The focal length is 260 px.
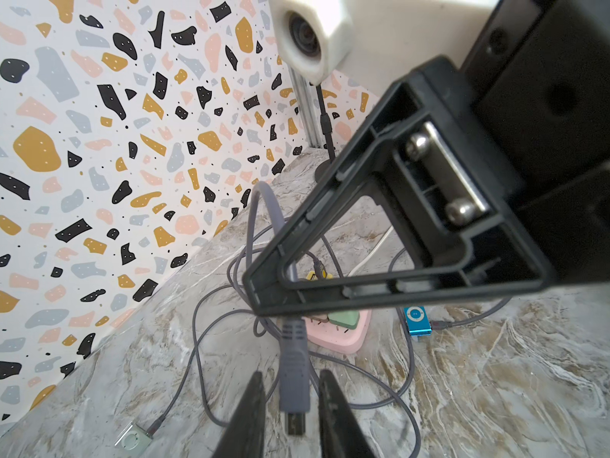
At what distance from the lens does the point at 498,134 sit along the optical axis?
0.075 m

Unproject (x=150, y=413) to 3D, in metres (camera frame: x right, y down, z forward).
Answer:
(-0.249, 0.276, 0.388)

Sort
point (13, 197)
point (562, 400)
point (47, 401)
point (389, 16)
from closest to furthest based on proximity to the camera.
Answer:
point (389, 16) < point (562, 400) < point (13, 197) < point (47, 401)

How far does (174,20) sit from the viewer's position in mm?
528

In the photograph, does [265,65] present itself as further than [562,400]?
Yes

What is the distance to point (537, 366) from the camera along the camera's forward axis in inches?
12.39

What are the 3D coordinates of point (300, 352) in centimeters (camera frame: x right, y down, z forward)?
(-0.2, 3.9, 8.4)

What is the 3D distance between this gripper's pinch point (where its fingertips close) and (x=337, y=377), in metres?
0.303

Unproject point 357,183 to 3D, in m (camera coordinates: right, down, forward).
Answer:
(0.018, -0.014, 0.091)

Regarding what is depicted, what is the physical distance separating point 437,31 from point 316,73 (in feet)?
0.170

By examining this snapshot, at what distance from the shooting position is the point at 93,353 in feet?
1.661

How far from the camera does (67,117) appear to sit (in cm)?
43.6

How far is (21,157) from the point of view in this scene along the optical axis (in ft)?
1.313

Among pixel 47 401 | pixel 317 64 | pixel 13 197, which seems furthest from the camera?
pixel 47 401

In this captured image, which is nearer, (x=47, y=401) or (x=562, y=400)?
(x=562, y=400)

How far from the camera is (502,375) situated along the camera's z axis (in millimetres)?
315

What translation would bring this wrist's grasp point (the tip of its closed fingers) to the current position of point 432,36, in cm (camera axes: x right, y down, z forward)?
(4.9, -11.6, 0.1)

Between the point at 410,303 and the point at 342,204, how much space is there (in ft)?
0.125

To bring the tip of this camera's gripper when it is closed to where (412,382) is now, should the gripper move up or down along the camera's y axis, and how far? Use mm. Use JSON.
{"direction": "down", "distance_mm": 130}

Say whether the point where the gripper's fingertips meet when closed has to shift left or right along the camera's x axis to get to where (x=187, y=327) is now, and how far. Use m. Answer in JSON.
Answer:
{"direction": "left", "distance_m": 0.227}

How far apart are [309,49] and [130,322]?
0.628 meters

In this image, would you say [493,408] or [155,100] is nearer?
[493,408]

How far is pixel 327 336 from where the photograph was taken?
1.209 ft

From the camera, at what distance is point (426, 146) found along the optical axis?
0.076 metres

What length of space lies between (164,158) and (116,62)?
6.96 inches

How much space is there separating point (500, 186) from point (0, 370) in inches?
29.38

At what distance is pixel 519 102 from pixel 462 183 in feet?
0.071
